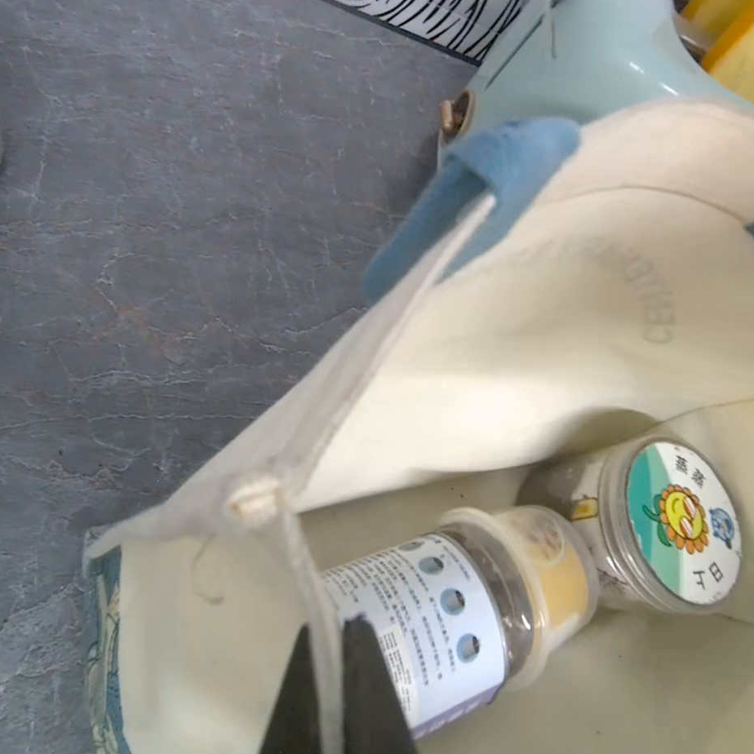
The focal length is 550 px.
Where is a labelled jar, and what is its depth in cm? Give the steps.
Location: (644, 500)
Endpoints: (596, 565), (713, 468)
Span in pixels = sqrt((713 - 596)^2 + (565 - 468)^2) = 152 px
True span ≈ 7.2 cm
Distance from the camera = focal length * true span / span in pixels = 550 * 7.2 / 152 = 26.1 cm
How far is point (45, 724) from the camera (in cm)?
23.3
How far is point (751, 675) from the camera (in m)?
0.236
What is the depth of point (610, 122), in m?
0.137
